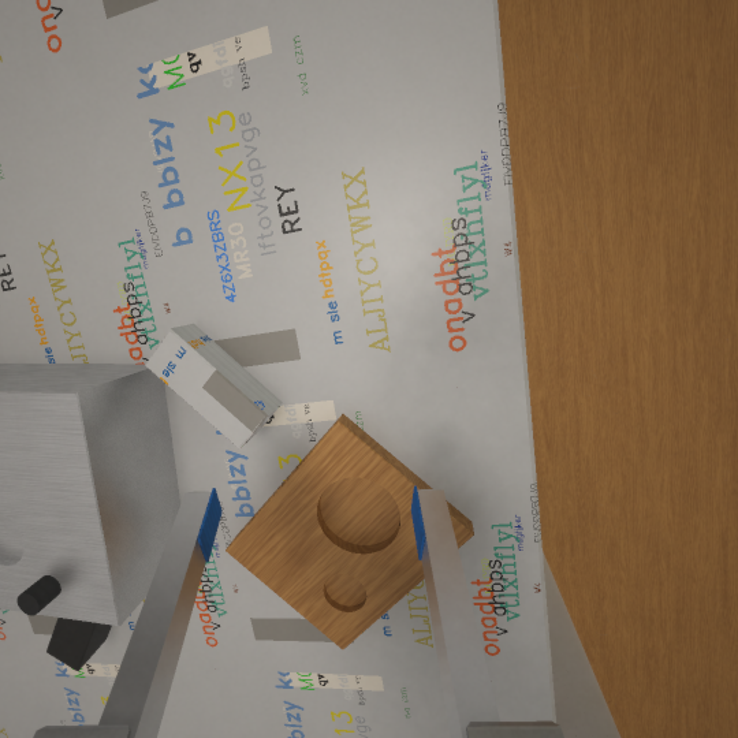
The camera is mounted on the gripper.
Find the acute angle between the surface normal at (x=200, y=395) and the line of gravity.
0°.
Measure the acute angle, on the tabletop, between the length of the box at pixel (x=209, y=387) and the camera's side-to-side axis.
41°.
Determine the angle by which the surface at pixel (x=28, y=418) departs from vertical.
90°.
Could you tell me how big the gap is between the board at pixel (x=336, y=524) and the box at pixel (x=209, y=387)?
1 inch.
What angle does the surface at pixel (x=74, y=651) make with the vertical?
90°.
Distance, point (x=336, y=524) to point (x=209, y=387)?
3 inches.
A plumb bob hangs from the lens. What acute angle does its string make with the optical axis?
15°.
